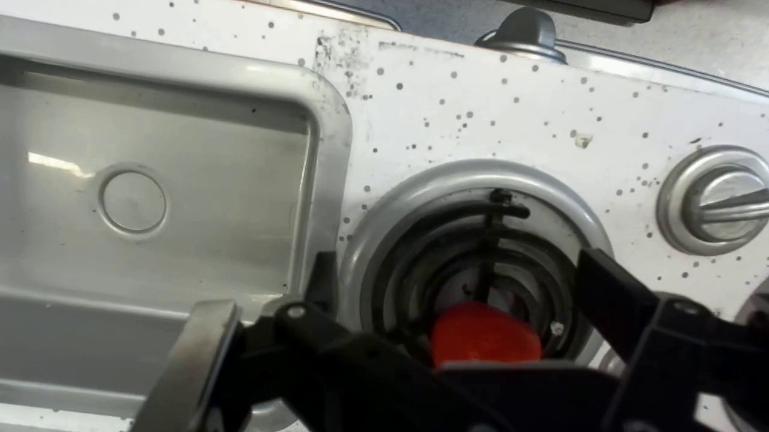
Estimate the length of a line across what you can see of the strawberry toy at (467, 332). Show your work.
Physical size ≈ 4.5 cm
Opposite edges: (430, 335), (533, 329)
Apparent size = sqrt((533 - 430)^2 + (335 - 329)^2) = 103 px
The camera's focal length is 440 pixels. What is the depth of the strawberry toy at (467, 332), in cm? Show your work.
Distance = focal length * physical size / apparent size = 440 * 4.5 / 103 = 19.2 cm
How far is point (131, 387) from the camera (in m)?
0.232
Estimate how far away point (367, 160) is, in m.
0.203
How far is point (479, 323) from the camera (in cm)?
19.0
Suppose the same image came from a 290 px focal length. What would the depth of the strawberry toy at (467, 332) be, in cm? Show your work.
Distance = focal length * physical size / apparent size = 290 * 4.5 / 103 = 12.7 cm
